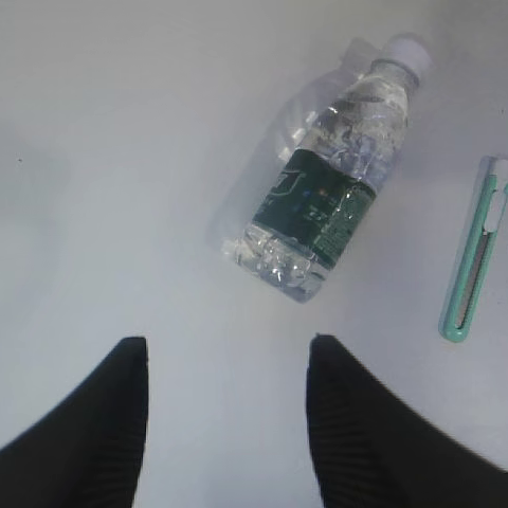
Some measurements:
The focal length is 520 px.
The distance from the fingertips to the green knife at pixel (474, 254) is 0.294 metres.
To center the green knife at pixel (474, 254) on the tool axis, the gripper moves 0.171 metres right and 0.067 metres down.
